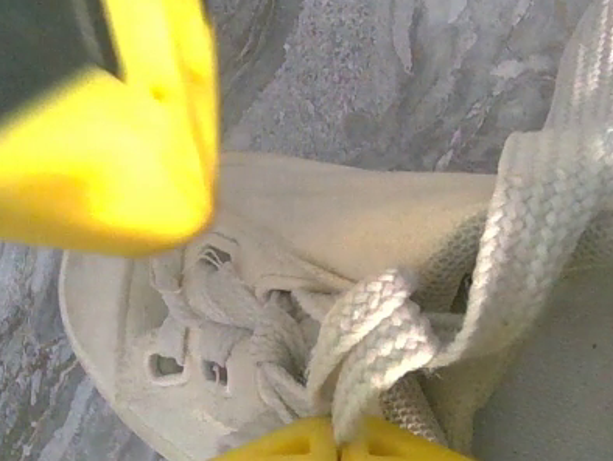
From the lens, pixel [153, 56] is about 7.4 centimetres away.
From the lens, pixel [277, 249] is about 12.3 centimetres away.
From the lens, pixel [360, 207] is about 11.5 centimetres away.
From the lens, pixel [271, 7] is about 23.9 centimetres away.
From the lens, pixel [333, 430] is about 8.4 centimetres away.
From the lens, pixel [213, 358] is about 14.1 centimetres away.
